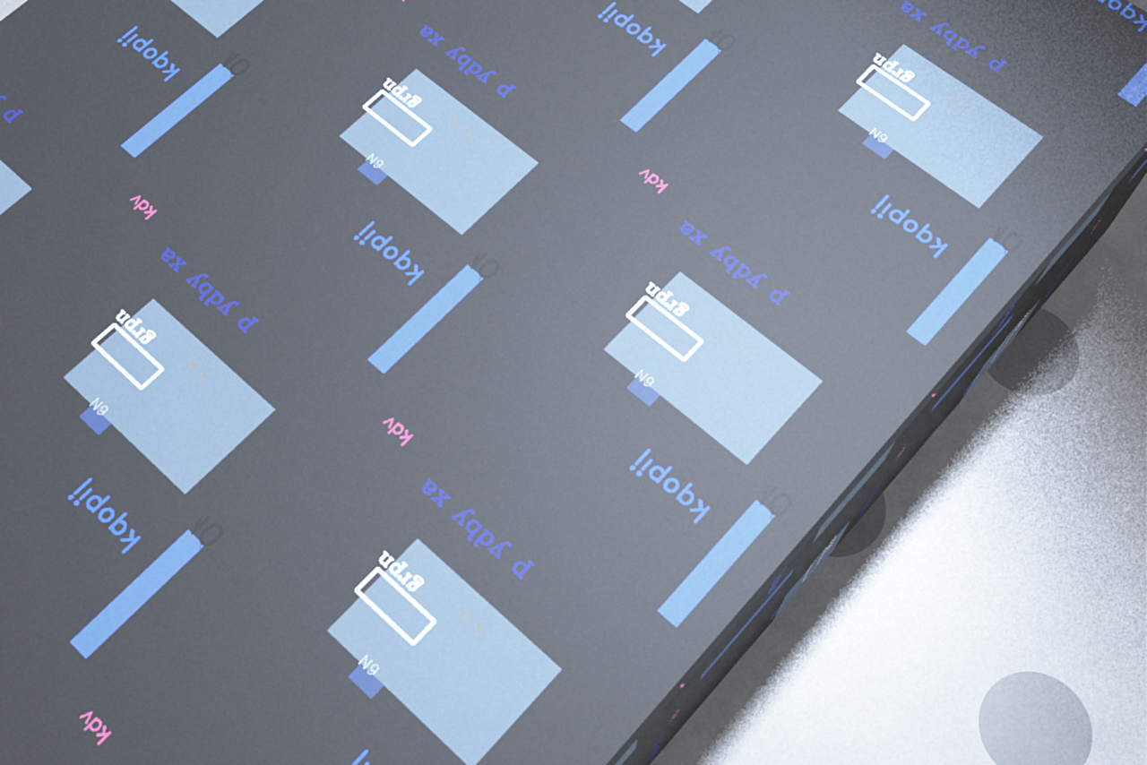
### How far is the spot at pixel (9, 52) from where the picture was taken?
A: 5.9 inches
B: 8.7 inches
B: 8.7 inches

### Estimate the real-world distance between the spot at pixel (14, 346) and the spot at pixel (616, 470).
A: 3.6 inches
B: 6.2 inches
A: 3.6 inches

### how far away is the spot at pixel (616, 470) from the camera in this shot
A: 2.4 inches
B: 5.1 inches
C: 3.5 inches
D: 7.4 inches
D: 7.4 inches

### Please tell me the depth of the spot at pixel (581, 299) as seen from the camera.
A: 7.9 inches
B: 16.6 inches
A: 7.9 inches

